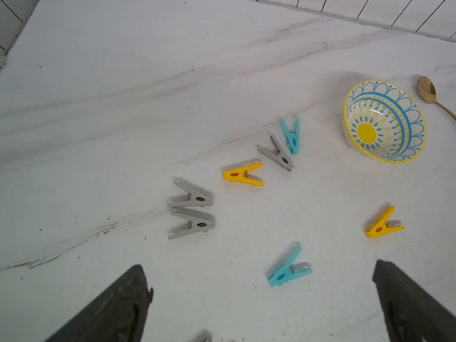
If you rotated the image a full 360 degrees, which side of the yellow plastic clothespin at 378,230 would the teal-blue plastic clothespin at 284,274 be on, left or right?

Left

Suppose the gripper grabbed at its current spot and missed the yellow plastic clothespin at 378,230; from the camera's view, was the yellow plastic clothespin at 378,230 to the left or right of the miss?

Right

